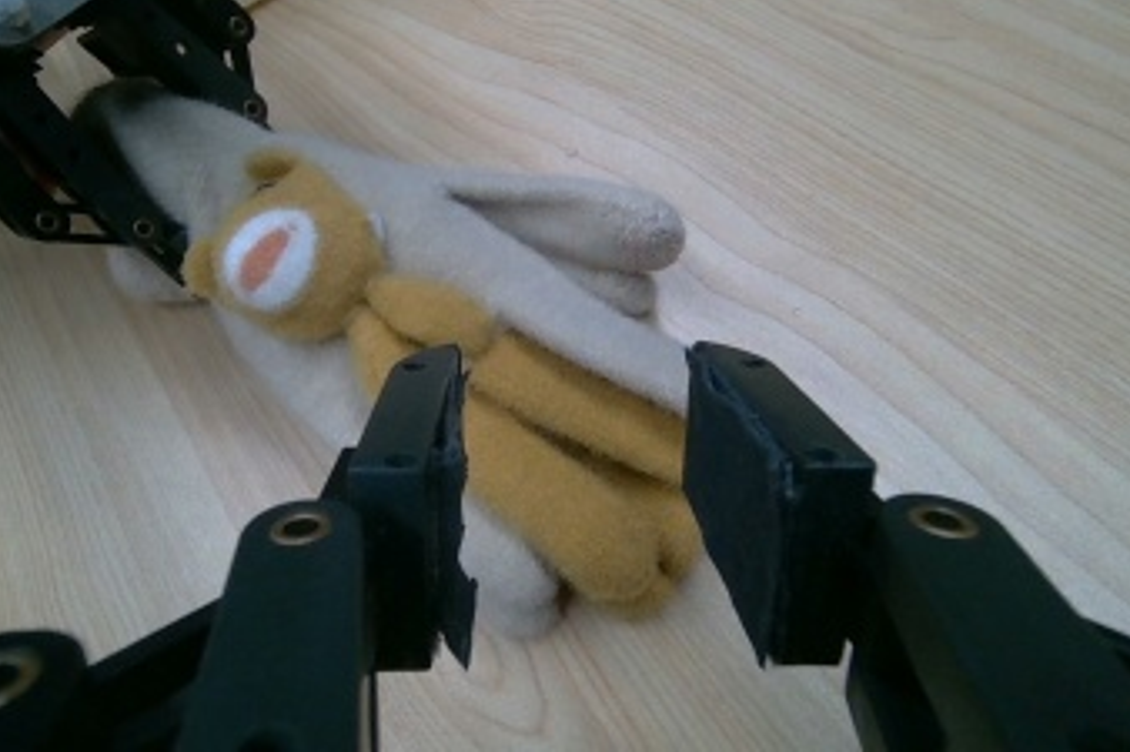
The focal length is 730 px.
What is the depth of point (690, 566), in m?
0.168
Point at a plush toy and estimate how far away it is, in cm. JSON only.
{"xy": [366, 259], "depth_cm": 17.2}
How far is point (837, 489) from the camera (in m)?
0.072
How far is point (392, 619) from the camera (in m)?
0.075
